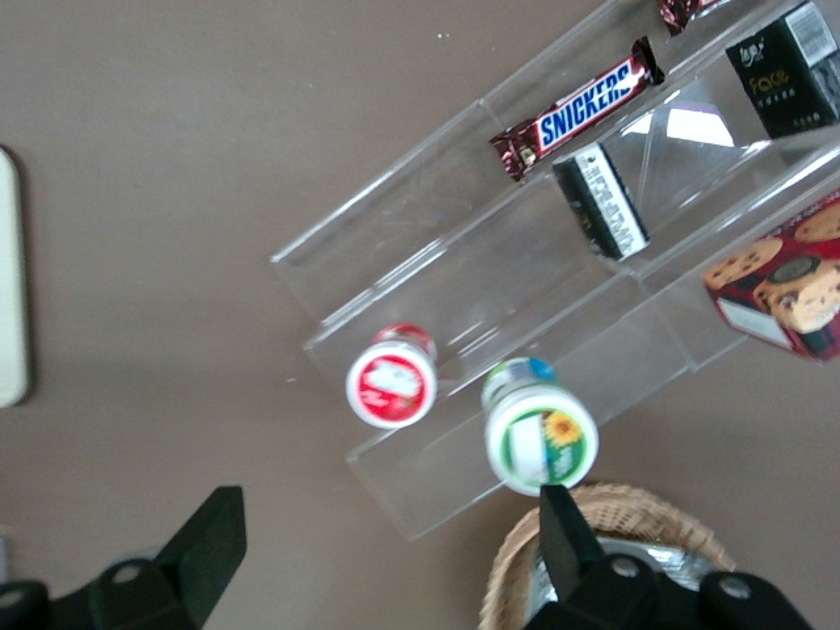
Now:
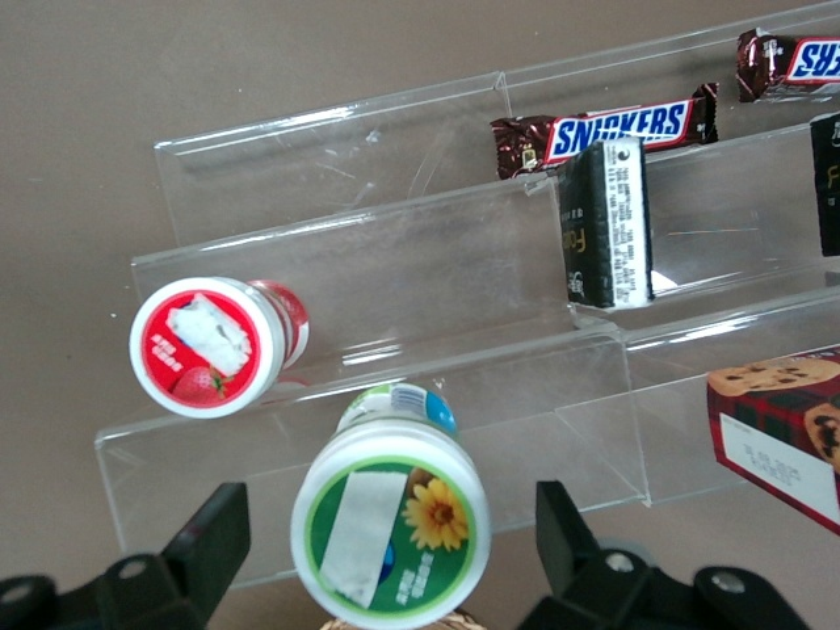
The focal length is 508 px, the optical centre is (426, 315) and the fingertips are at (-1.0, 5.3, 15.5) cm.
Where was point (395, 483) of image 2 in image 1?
[533, 422]
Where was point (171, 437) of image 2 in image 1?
[392, 441]
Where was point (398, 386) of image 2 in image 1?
[509, 362]
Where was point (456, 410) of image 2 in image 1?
[550, 359]
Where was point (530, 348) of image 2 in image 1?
[580, 306]
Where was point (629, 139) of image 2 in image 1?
[591, 145]
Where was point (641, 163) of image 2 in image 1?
[605, 158]
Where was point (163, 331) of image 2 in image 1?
[367, 388]
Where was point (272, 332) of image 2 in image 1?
[426, 363]
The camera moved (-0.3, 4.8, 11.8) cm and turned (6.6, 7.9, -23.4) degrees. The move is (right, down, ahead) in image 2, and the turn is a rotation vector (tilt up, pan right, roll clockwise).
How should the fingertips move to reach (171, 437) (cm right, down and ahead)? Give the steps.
Same point in image 1: (392, 441)
Lens distortion: small
Without the rotation = (392, 441) rotated by (-6.6, -7.9, 23.4) degrees = (257, 467)
Disparity in x = 257 - 171 = 86 px
Pixels from centre = 257 - 426 = -169 px
Depth = (focal length * move right - pixels from centre * move ahead) / disparity = (508 * (-0.3) - (-169) * 11.8) / 86 = (-152.4 - (-1994.2)) / 86 = 1841.8 / 86 = 21.4 cm
Right of the camera: about -10.9 cm
Down from the camera: about 5.2 cm
From the fingertips = (right, down, depth) - fingertips = (-10.9, 5.2, 21.4) - (-1.0, 5.3, 15.5) = (-9.9, -0.1, 5.9) cm
Between the fingers? no
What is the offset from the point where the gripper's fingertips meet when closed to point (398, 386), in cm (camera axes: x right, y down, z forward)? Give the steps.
Same point in image 1: (509, 362)
Lens distortion: small
Without the rotation = (509, 362) rotated by (-6.6, -7.9, 23.4) degrees = (403, 435)
Disparity in y = 435 - 386 = 49 px
Pixels from centre = 435 - 315 = 120 px
Depth = (focal length * move down - pixels from centre * move ahead) / disparity = (508 * 4.8 - 120 * 11.8) / 49 = (2438.4 - 1416) / 49 = 1022.4 / 49 = 20.9 cm
Right of the camera = (x - centre x) * depth / focal length = (398 - 426) * 20.9 / 508 = -1.2 cm
Down from the camera = (y - centre y) * depth / focal length = (386 - 315) * 20.9 / 508 = 2.9 cm
From the fingertips = (right, down, depth) - fingertips = (-1.2, 2.9, 20.9) - (-1.0, 5.3, 15.5) = (-0.2, -2.4, 5.4) cm
Between the fingers? no
